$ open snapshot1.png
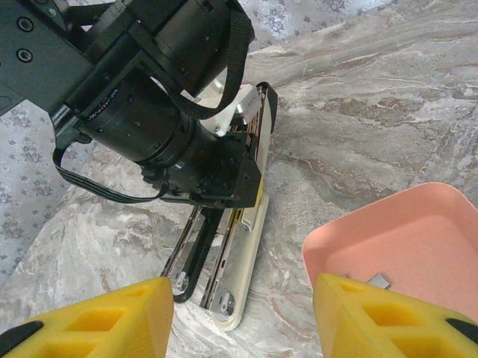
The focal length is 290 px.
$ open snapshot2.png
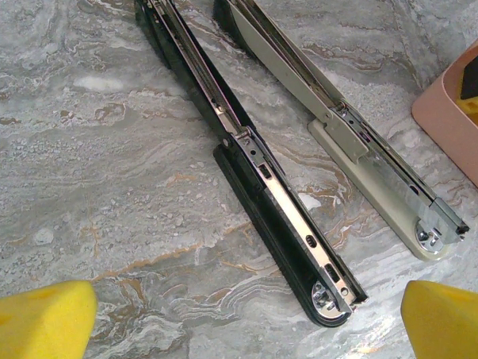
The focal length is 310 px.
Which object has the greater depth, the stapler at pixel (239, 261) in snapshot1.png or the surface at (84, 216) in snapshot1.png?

the surface at (84, 216) in snapshot1.png

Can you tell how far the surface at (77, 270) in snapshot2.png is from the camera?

roughly 19.0 centimeters

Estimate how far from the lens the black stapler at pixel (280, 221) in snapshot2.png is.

roughly 21.2 centimeters

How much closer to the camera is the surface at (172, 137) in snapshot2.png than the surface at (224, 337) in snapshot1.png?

6.3 centimeters

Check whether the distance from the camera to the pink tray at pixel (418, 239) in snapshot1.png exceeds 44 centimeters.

no

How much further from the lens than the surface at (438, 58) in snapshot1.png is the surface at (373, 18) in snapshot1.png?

roughly 10.8 centimeters

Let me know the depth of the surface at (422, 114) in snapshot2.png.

roughly 28.6 centimeters

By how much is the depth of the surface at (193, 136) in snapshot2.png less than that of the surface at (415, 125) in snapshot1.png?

7.8 centimeters

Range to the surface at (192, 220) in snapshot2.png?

roughly 21.7 centimeters

